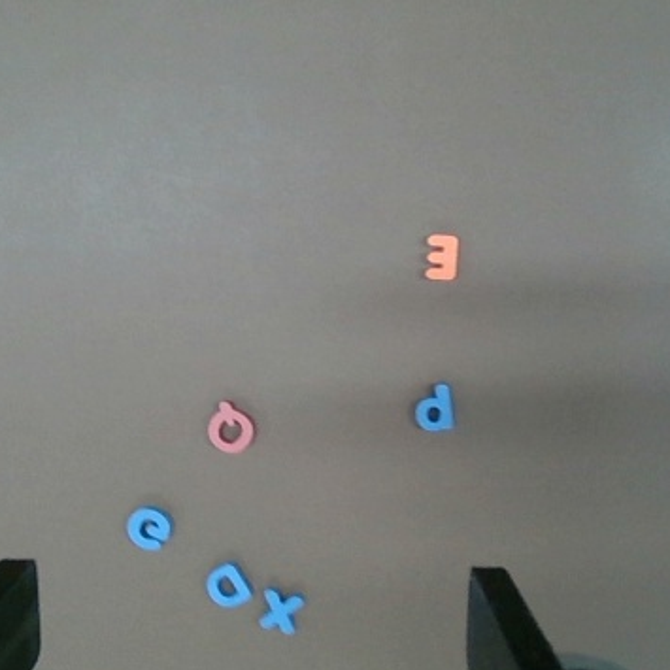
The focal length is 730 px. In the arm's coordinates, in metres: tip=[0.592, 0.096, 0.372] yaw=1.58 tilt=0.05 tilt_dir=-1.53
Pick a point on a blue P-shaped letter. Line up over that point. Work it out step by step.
Blue P-shaped letter: pixel (435, 412)
Going straight down, the gripper lands at: (315, 363)
Error right in the picture ≈ 0.087 m
Error up in the picture ≈ -0.038 m
Picture right, in the arm's axes = (cos(yaw), sin(yaw)) = (cos(1.58), sin(1.58)) = (-0.009, 1.000)
Picture up, in the arm's axes = (-sin(yaw), cos(yaw)) = (-1.000, -0.009)
Move = error right × picture right + error up × picture up = 0.087 × (-0.009, 1.000) + (-0.038) × (-1.000, -0.009) = (0.037, 0.087) m
Goal = tip + move = (0.592, 0.096) + (0.037, 0.087) = (0.629, 0.183) m
Length of the move = √(0.037² + 0.087²) = 0.095 m
Already lined up (within 0.02 m)? 0.095 ≥ 0.02, so no
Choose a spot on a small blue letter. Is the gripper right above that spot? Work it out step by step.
Small blue letter: pixel (233, 599)
Going straight down, the gripper lands at: (315, 363)
Error right in the picture ≈ -0.068 m
Error up in the picture ≈ -0.181 m
Picture right, in the arm's axes = (cos(yaw), sin(yaw)) = (cos(1.58), sin(1.58)) = (-0.009, 1.000)
Picture up, in the arm's axes = (-sin(yaw), cos(yaw)) = (-1.000, -0.009)
Move = error right × picture right + error up × picture up = -0.068 × (-0.009, 1.000) + (-0.181) × (-1.000, -0.009) = (0.182, -0.066) m
Goal = tip + move = (0.592, 0.096) + (0.182, -0.066) = (0.774, 0.030) m
Length of the move = √(0.182² + (-0.066)²) = 0.194 m
Lined up (within 0.02 m)? 0.194 ≥ 0.02, so no
